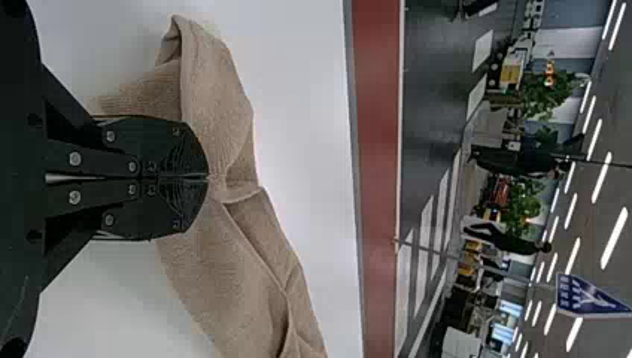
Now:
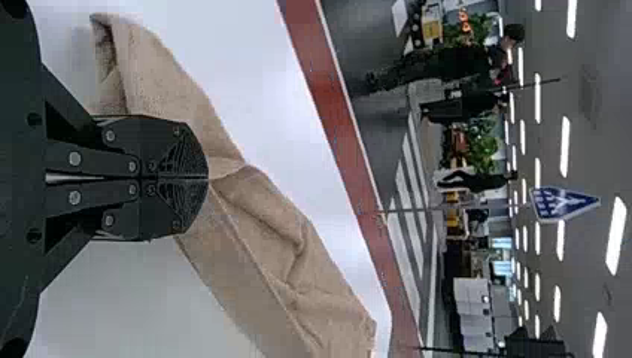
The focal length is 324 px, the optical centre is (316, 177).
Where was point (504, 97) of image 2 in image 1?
[564, 165]
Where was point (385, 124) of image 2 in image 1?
[429, 155]
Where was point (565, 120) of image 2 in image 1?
[624, 211]
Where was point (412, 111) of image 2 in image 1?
[462, 149]
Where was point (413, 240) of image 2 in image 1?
[419, 277]
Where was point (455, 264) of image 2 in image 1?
[454, 313]
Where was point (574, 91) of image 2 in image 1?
out of view
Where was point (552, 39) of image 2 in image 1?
out of view
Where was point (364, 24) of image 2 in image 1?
[442, 50]
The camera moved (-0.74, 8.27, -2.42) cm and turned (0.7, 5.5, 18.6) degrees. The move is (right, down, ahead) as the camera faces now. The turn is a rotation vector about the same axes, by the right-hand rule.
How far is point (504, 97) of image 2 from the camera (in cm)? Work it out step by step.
Same point in image 1: (564, 165)
Lens distortion: small
With the camera's turn undone = (564, 165) rotated by (-0.7, -5.5, -18.6) degrees = (503, 101)
Shift in y = 101 − 97 = 4 px, too small to triangulate
Depth by eye ≈ 597.0 cm
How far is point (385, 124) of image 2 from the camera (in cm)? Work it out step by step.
Same point in image 1: (429, 155)
Lens distortion: small
With the camera's turn undone = (429, 155) rotated by (-0.7, -5.5, -18.6) degrees = (384, 130)
Shift in y = 130 − 124 = 6 px, too small to triangulate
Depth by eye ≈ 452.6 cm
